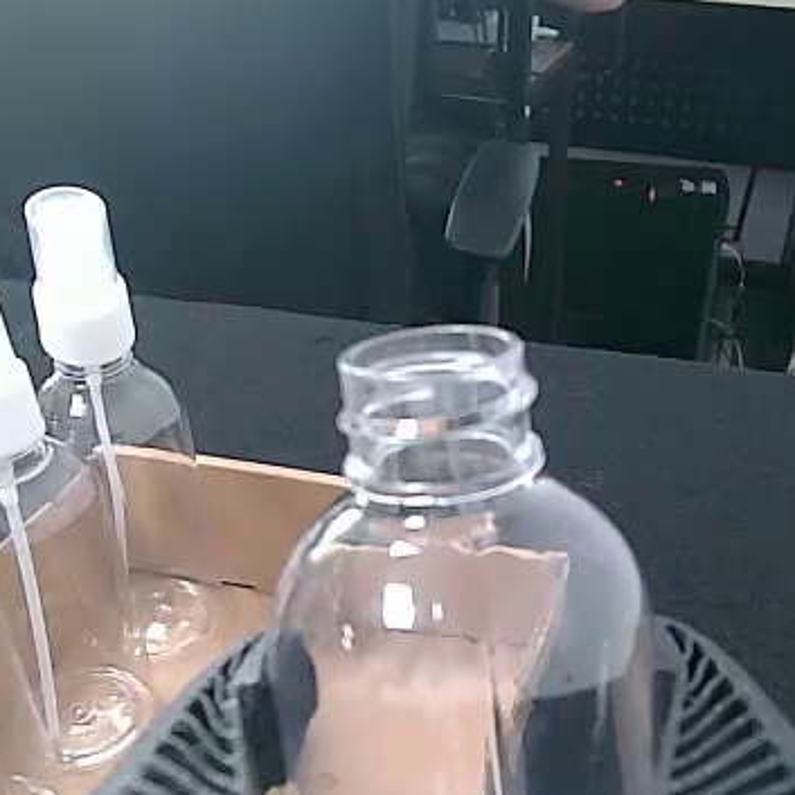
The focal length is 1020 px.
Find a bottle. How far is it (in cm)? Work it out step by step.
Position in the image: (465, 602)
Endpoints: (317, 680), (650, 670)
Span in the image = sqrt((650 - 317)^2 + (680 - 670)^2) = 333 px
Actual span: about 3.7 cm
Distance = focal length * actual span / span in the image = 1020 * 3.7 / 333 = 11.3 cm
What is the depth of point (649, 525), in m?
0.385
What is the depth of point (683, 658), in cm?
11.7
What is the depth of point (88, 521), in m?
0.269
